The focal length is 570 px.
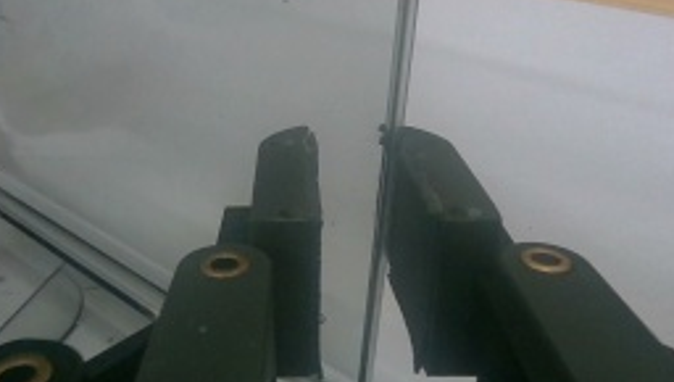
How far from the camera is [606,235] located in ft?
0.627

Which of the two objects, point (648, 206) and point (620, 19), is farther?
point (620, 19)

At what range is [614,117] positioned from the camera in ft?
0.726

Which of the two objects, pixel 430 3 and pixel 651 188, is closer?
pixel 651 188

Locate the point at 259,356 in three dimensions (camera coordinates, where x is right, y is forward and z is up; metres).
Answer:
(-0.007, 0.055, -0.016)

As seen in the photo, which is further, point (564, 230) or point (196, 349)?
point (564, 230)

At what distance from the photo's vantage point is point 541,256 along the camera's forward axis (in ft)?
0.245

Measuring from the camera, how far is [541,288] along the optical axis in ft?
0.223

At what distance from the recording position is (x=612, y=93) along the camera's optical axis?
22.9 cm

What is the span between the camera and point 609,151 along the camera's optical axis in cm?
21.1

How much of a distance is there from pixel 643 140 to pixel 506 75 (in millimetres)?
60

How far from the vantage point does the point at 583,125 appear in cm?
22.2

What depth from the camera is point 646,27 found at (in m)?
0.248

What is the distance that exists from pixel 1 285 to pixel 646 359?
0.233 meters

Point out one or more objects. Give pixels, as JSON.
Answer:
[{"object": "lid", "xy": [148, 61]}]

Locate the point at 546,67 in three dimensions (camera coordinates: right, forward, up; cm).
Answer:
(8.8, 24.4, 5.2)

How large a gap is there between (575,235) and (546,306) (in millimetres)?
140
